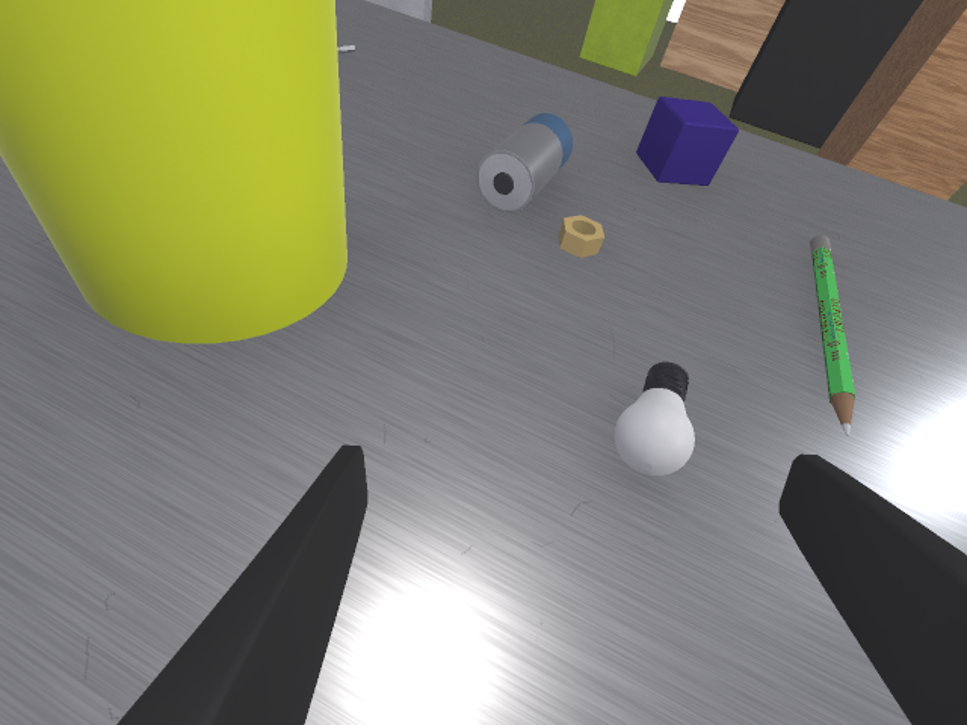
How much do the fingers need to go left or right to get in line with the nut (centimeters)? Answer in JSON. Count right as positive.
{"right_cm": 1.7}
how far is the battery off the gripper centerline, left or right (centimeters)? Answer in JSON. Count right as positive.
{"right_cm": -0.6}
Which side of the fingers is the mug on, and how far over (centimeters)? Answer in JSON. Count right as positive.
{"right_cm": -8.2}
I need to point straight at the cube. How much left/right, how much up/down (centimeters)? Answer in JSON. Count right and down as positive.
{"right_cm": 7.5, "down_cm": -6.6}
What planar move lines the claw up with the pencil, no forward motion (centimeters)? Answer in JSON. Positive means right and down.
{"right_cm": 10.9, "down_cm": -0.2}
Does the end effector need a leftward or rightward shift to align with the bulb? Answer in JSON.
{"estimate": "right"}
